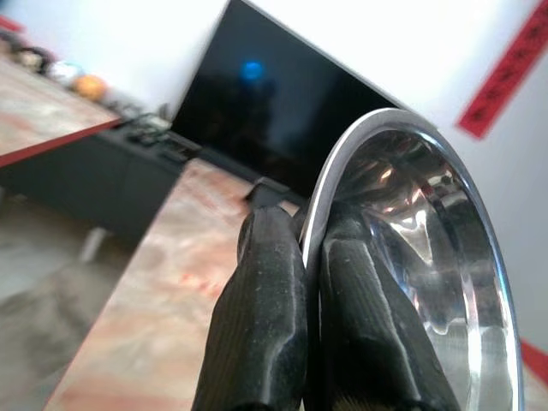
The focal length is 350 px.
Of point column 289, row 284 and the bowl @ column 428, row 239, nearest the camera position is point column 289, row 284.
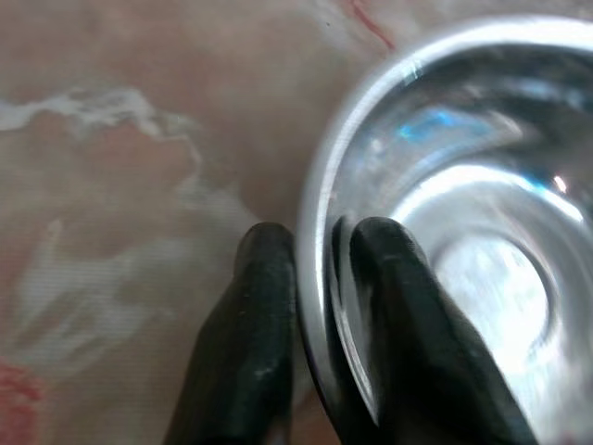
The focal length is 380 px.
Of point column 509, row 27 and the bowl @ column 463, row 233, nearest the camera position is point column 509, row 27.
